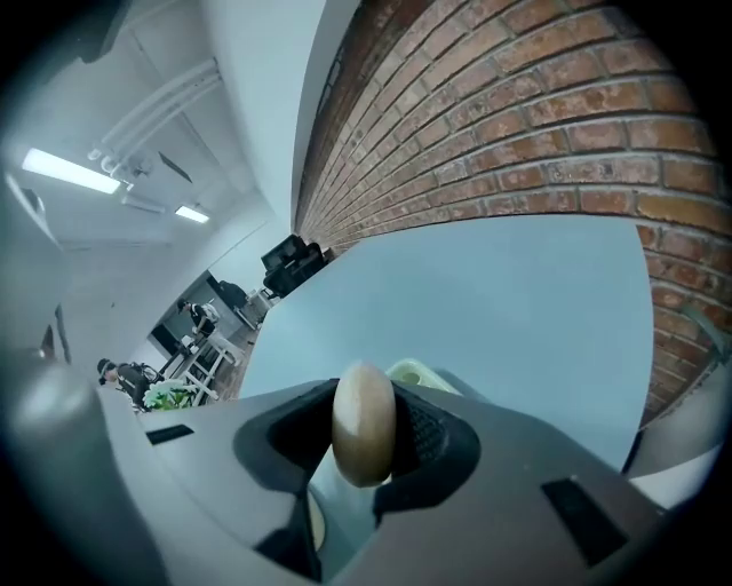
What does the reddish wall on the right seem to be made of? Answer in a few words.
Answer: Brick with mortar joints
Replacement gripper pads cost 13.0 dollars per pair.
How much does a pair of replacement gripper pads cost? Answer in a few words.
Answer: 13.0 dollars
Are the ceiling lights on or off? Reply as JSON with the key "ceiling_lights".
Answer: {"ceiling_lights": "on"}
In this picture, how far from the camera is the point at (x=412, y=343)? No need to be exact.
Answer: 0.24 metres
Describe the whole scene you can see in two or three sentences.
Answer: Your gripper is holding a pale, oval object above a light blue surface beside a wall. In the background is a white room with people, some furniture and a leafy green plant. The wide-angle view is curved and dark at the corners.
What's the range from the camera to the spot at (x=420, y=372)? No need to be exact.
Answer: 0.16 metres
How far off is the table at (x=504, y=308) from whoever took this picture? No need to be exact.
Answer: 0.19 metres
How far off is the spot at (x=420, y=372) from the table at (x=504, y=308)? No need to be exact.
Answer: 0.14 metres
